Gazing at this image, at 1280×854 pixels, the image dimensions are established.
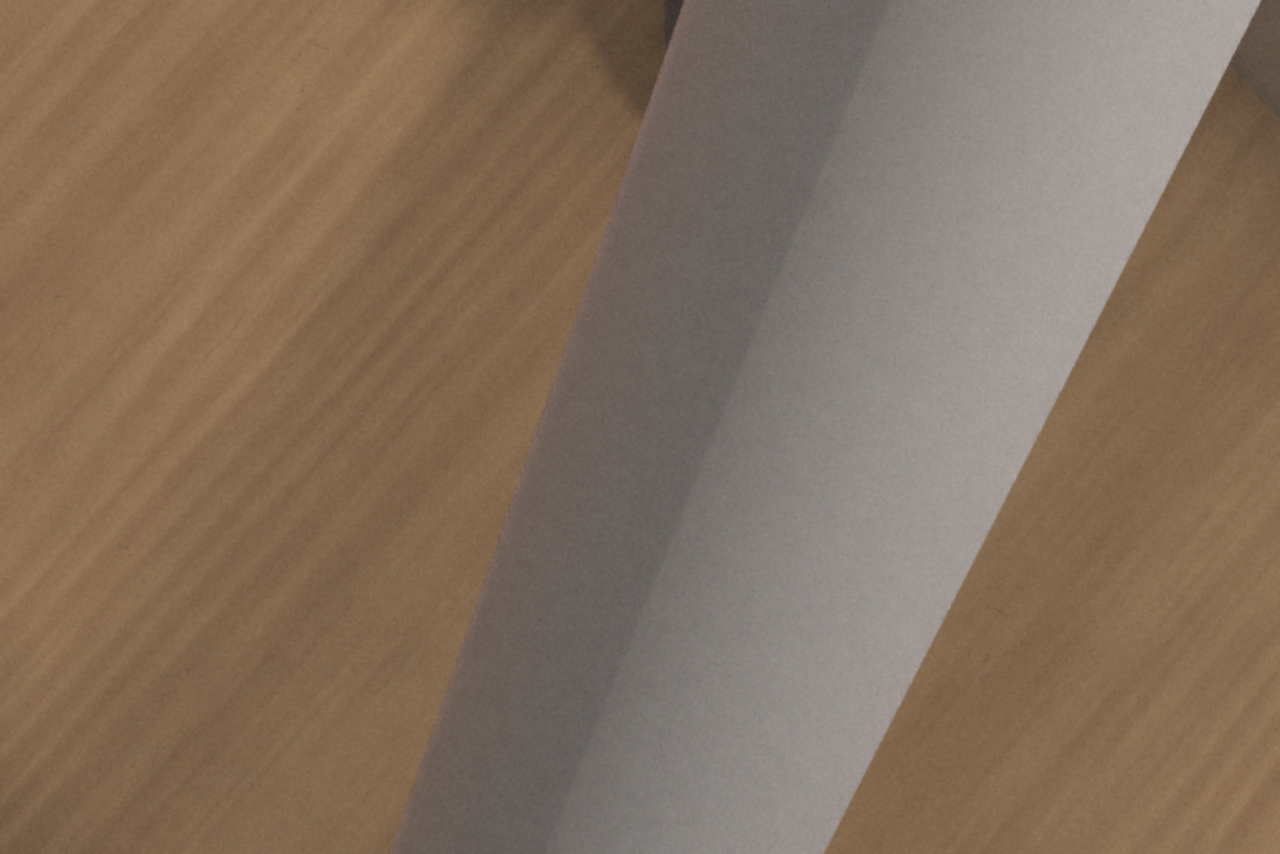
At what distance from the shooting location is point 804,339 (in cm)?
28.3

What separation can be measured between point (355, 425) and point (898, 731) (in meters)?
0.149

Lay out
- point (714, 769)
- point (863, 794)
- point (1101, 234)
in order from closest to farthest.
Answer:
point (1101, 234), point (714, 769), point (863, 794)

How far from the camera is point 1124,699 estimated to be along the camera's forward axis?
591 mm

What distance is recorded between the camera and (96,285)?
1.992ft

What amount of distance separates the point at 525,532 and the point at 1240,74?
0.348 m

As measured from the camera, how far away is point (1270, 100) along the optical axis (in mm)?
614

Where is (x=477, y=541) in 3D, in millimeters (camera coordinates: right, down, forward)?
(-39, 27, 597)

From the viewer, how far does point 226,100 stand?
0.616 m

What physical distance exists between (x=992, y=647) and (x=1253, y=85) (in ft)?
0.508

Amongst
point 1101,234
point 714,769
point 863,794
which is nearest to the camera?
point 1101,234

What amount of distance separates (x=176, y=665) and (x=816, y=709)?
0.302 m

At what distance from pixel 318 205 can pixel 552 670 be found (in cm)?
30.4

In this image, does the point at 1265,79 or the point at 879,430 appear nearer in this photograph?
the point at 879,430

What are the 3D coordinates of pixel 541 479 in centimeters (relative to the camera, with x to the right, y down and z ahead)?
(-1.3, 0.7, 32.4)

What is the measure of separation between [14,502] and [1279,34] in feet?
1.052

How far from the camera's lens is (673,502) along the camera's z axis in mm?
302

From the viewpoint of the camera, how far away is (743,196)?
0.279 meters

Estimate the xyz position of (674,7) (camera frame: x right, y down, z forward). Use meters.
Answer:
(0.008, -0.099, 0.587)

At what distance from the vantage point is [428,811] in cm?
36.3

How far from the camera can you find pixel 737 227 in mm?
281

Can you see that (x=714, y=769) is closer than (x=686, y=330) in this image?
No
